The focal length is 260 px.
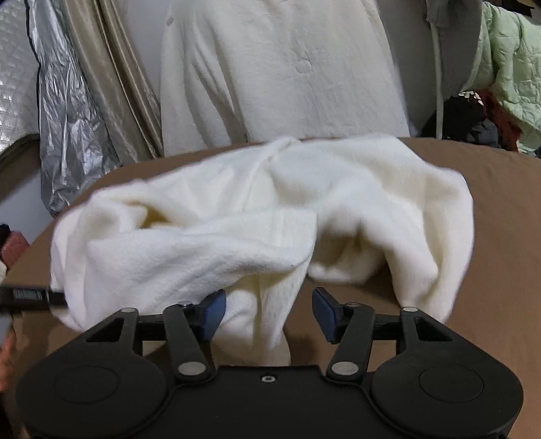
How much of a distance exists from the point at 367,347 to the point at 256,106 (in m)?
0.780

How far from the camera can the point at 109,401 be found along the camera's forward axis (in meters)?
0.037

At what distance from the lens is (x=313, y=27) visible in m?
0.613

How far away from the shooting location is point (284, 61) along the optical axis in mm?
685

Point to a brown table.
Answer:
[508,210]

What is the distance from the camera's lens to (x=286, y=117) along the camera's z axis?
29.81 inches

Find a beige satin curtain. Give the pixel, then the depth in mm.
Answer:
(108,81), 986 mm

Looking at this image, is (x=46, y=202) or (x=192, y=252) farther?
(x=46, y=202)

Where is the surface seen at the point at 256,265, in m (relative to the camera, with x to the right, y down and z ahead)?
(-0.007, 0.022, 0.125)

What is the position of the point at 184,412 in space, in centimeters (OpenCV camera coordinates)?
(-1.7, 3.8, 4.0)

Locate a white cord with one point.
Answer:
(437,64)

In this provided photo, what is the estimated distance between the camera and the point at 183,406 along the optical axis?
0.042 meters

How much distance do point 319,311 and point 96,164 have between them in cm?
134.6

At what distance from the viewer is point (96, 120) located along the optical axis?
3.397ft

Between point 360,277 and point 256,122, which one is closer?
point 360,277

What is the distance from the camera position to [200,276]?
124 mm

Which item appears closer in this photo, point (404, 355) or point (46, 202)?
point (404, 355)

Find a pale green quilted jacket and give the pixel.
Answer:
(515, 67)

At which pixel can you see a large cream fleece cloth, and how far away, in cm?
(278,71), 69.9 cm

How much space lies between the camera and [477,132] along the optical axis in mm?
599

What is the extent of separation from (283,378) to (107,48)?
148.1 cm

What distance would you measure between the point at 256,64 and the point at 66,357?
822 millimetres
